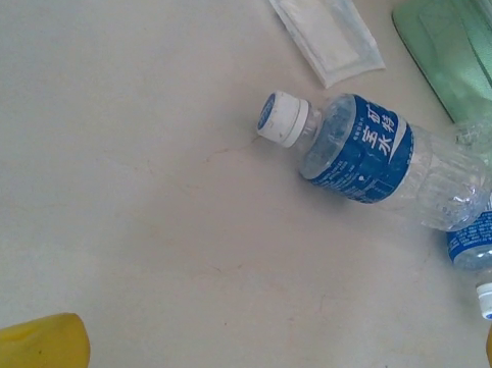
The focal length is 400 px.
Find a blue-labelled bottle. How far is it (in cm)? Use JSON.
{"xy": [359, 151], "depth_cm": 23.4}
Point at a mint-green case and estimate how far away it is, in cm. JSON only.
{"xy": [485, 29], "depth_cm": 36.3}
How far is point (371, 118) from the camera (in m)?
0.238
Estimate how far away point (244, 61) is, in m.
0.288
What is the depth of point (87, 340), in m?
0.096
